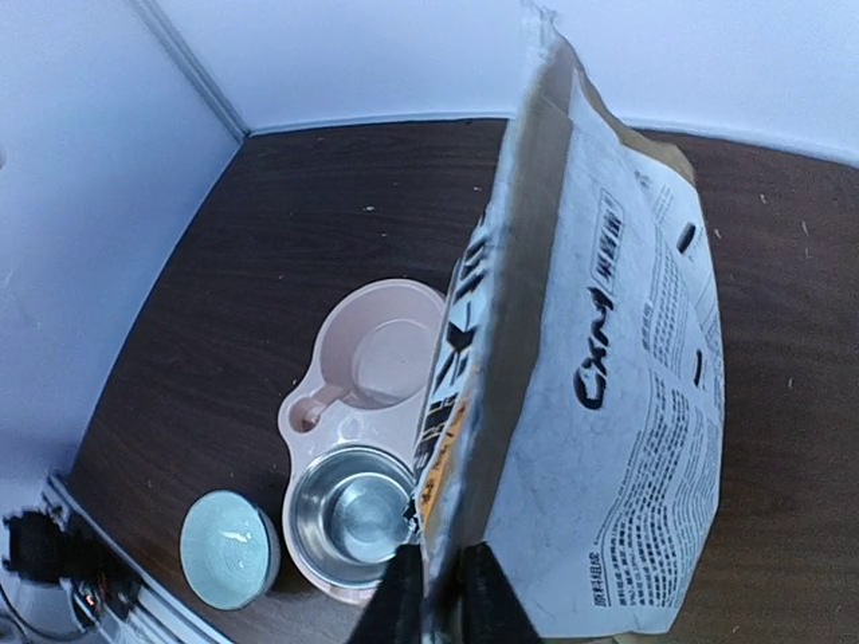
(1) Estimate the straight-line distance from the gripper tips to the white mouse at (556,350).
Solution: The camera can't see the white mouse from here.
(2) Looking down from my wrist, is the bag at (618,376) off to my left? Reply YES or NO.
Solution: NO
